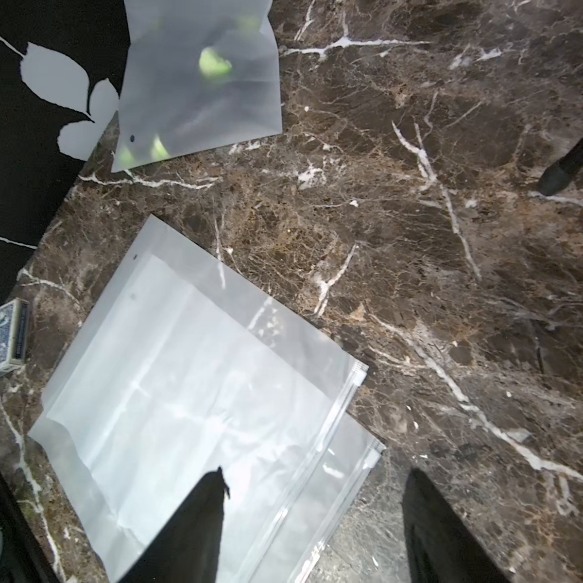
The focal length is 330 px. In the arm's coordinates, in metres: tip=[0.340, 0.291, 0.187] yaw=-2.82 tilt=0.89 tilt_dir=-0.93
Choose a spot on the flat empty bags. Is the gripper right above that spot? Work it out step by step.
Flat empty bags: at (198, 393)
Where the gripper would land: (392, 455)
Error right in the picture ≈ -0.180 m
Error up in the picture ≈ 0.047 m
Picture right, in the arm's axes = (cos(yaw), sin(yaw)) = (cos(-2.82), sin(-2.82)) = (-0.949, -0.316)
Picture up, in the arm's axes = (-sin(yaw), cos(yaw)) = (0.316, -0.949)
Move = error right · picture right + error up · picture up = -0.180 · (-0.949, -0.316) + 0.047 · (0.316, -0.949) = (0.186, 0.012) m
New position = tip + move = (0.340, 0.291) + (0.186, 0.012) = (0.526, 0.303) m
Distance to move = √(0.186² + 0.012²) = 0.186 m
Lined up (within 0.02 m)? 0.186 ≥ 0.02, so no
